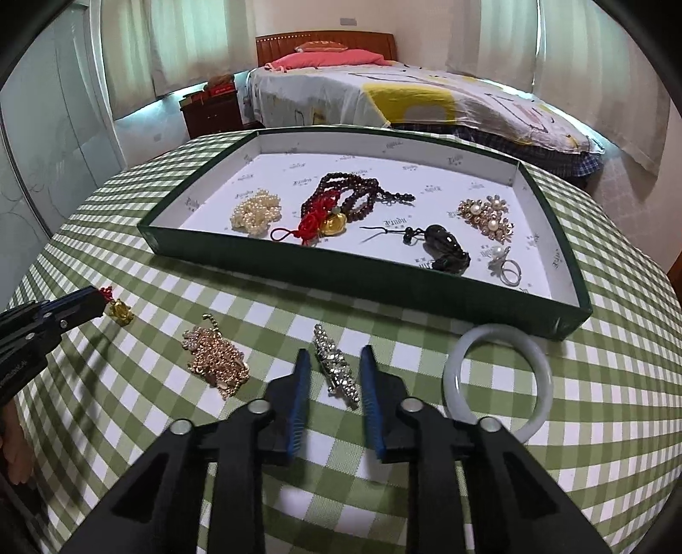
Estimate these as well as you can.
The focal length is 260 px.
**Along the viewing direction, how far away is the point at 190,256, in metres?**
0.175

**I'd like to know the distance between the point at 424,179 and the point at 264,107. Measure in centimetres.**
143.2

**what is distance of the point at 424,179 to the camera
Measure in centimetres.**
23.7

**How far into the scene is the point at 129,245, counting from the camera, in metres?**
0.209

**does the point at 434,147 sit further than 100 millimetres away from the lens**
Yes.

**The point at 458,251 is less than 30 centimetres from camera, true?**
Yes.

